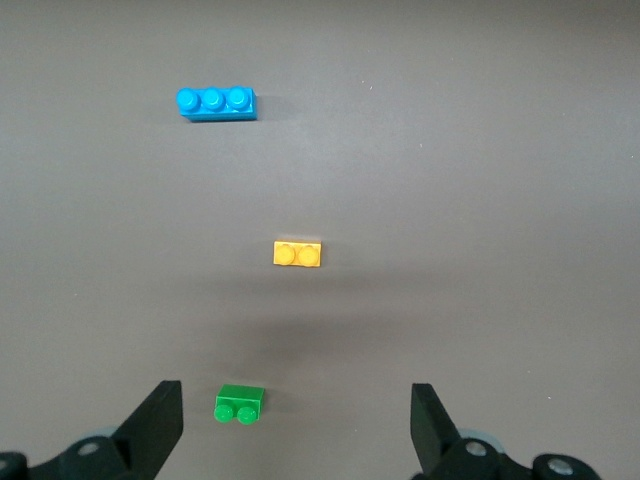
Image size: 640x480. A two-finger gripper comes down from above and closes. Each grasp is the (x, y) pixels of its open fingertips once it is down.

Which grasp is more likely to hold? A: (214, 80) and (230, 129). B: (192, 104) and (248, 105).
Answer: A

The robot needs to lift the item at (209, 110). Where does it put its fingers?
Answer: [[218, 85], [221, 125]]

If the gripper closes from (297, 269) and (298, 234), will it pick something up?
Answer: Yes

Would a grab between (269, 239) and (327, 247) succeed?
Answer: Yes

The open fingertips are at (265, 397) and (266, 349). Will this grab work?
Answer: No

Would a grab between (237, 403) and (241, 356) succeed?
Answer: No

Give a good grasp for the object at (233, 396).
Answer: [[213, 404], [269, 401]]

